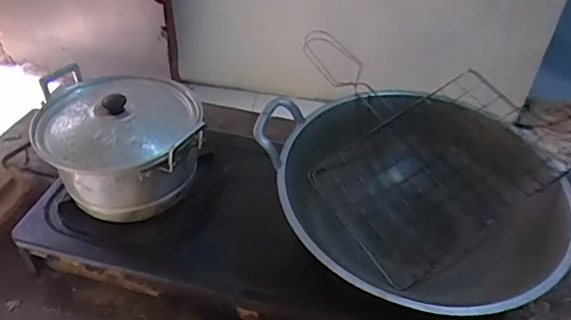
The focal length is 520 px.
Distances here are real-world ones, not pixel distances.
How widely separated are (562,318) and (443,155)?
0.32m

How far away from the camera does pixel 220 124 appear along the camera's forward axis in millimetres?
1227

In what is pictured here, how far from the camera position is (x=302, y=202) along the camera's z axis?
711 mm

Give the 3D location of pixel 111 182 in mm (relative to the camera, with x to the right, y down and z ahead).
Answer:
(-229, 29, 688)

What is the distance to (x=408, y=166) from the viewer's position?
2.507 ft

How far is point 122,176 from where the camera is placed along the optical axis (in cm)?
68.4

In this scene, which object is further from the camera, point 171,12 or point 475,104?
point 171,12

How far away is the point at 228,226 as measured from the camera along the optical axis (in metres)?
0.78

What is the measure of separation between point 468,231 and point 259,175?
1.261ft

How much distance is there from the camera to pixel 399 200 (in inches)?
29.29

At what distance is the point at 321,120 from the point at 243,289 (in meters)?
0.28

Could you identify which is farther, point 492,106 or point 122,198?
point 492,106

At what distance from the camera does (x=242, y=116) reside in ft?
4.00

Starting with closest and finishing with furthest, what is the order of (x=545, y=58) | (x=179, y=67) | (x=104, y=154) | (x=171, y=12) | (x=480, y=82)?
(x=104, y=154)
(x=480, y=82)
(x=545, y=58)
(x=171, y=12)
(x=179, y=67)

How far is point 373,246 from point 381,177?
0.11 m

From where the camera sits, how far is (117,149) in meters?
0.69

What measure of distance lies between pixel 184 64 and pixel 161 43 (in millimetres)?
121

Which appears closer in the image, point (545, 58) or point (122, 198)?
point (122, 198)

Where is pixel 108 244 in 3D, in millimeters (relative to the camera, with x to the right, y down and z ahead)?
(-265, 126, 785)

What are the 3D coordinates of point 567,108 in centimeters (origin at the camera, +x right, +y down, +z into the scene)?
(101.9, -18.7, 189.1)

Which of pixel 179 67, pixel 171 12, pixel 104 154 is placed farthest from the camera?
pixel 179 67

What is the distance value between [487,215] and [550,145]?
119.7cm

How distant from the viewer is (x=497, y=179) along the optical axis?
2.375ft
